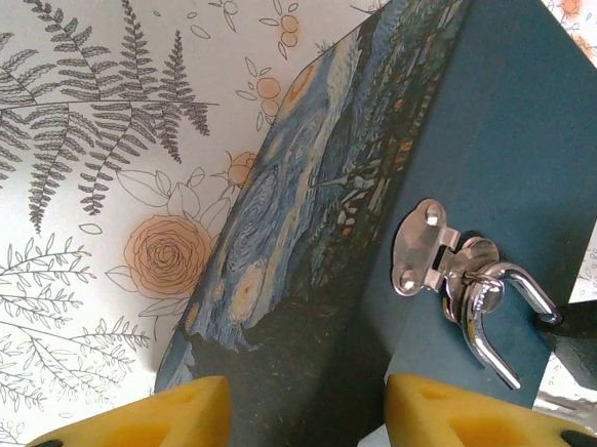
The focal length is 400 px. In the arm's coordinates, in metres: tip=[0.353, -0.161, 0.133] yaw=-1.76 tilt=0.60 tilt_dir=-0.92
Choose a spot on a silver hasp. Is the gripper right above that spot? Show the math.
Silver hasp: at (422, 247)
Going straight down, the gripper lands at: (309, 392)
Gap right in the picture ≈ 0.021 m
Gap up in the picture ≈ 0.034 m
Picture right, in the arm's axes = (cos(yaw), sin(yaw)) = (cos(-1.76), sin(-1.76)) = (-0.188, -0.982)
Picture up, in the arm's axes = (-sin(yaw), cos(yaw)) = (0.982, -0.188)
Move = gap right × picture right + gap up × picture up = 0.021 × (-0.188, -0.982) + 0.034 × (0.982, -0.188) = (0.029, -0.027) m
New position = tip + move = (0.353, -0.161) + (0.029, -0.027) = (0.382, -0.188) m
Distance to move = √(0.029² + (-0.027)²) = 0.040 m
Lined up (within 0.02 m)? 0.040 ≥ 0.02, so no
